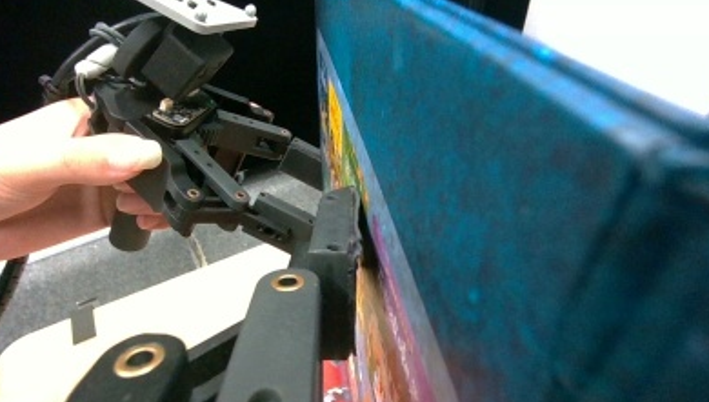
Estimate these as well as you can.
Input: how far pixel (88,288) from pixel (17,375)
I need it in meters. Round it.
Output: 1.1 m.
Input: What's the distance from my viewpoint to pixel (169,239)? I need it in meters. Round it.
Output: 1.5 m.
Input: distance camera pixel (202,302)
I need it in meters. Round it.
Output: 0.4 m.
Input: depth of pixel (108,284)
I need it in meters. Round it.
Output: 1.3 m.
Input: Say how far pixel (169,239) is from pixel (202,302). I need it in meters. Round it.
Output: 1.2 m.
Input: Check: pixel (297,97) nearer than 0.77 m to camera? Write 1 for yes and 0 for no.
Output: 0
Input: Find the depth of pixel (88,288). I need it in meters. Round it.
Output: 1.3 m.
